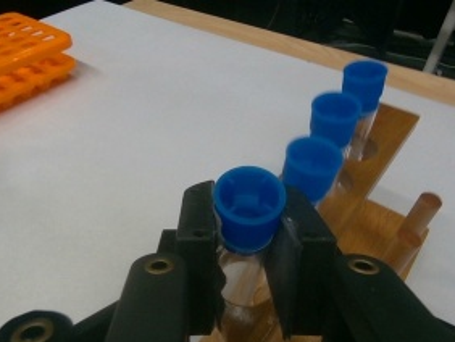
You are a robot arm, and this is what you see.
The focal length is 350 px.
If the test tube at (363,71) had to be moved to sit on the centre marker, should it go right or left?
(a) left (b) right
a
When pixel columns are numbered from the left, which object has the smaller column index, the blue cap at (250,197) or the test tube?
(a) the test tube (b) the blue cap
b
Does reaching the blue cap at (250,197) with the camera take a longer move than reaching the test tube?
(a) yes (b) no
b
